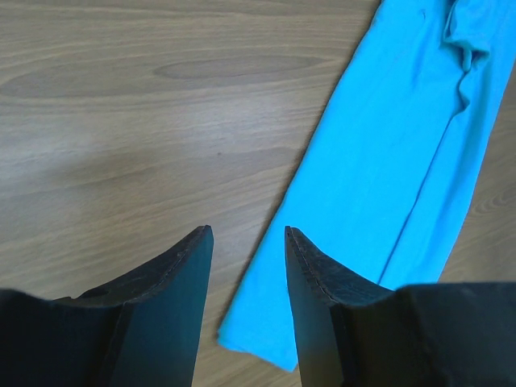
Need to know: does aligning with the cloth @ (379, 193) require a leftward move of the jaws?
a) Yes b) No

b) No

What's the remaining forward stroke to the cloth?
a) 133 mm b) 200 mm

a) 133 mm

